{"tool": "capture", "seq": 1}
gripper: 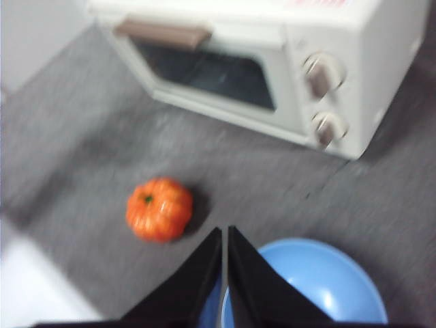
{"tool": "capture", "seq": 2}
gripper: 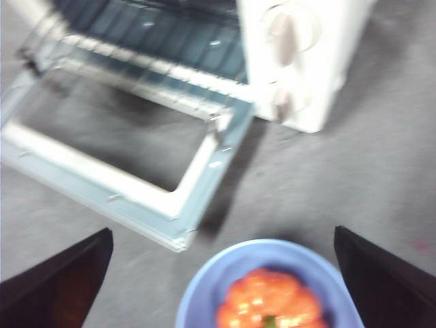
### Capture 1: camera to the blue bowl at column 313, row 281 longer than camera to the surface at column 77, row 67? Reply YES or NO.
NO

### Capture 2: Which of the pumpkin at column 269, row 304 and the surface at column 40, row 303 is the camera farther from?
The pumpkin at column 269, row 304, by depth.

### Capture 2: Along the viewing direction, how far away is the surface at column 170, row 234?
That's 0.27m.

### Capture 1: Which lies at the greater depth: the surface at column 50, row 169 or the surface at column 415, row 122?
The surface at column 50, row 169 sits farther back.

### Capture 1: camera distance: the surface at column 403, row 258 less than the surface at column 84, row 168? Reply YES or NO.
YES

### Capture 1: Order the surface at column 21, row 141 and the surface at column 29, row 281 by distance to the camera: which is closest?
That would be the surface at column 29, row 281.

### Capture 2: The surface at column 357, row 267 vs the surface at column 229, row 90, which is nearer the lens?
I'd say the surface at column 357, row 267.

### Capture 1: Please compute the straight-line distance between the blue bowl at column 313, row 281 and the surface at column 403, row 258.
Looks like 0.09m.

